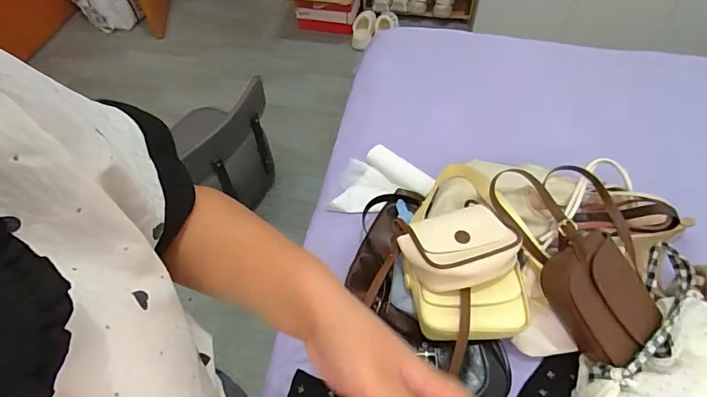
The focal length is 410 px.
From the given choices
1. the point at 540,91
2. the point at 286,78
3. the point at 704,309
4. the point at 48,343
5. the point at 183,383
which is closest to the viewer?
the point at 48,343

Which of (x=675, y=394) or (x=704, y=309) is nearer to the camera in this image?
(x=675, y=394)

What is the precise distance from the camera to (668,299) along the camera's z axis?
77.9 centimetres

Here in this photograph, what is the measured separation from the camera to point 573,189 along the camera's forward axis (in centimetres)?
84.9

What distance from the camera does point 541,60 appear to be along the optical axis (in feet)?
4.78

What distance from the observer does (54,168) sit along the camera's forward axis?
0.21m

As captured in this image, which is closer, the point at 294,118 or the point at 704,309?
the point at 704,309

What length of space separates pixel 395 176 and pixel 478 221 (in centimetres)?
30.8

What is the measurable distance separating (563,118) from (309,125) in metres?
1.07

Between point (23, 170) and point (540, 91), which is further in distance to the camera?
point (540, 91)

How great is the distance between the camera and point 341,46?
2166 mm

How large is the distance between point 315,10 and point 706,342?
2034 mm

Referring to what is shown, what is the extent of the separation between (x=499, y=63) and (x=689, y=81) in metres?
0.60

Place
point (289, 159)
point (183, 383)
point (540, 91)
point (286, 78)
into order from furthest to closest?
1. point (286, 78)
2. point (289, 159)
3. point (540, 91)
4. point (183, 383)

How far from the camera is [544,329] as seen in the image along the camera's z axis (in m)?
0.80

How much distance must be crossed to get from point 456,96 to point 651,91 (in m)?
0.66

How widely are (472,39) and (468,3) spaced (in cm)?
90.0

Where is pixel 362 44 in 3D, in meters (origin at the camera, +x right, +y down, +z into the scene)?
(0.044, -0.782, 2.108)

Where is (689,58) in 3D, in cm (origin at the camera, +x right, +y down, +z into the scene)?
(107.2, -44.6, 132.3)

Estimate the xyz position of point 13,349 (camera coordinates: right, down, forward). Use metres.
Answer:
(-0.135, 0.060, 0.164)

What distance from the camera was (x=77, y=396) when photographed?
210 mm

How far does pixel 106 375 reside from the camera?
0.737 feet

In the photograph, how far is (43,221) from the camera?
0.22m
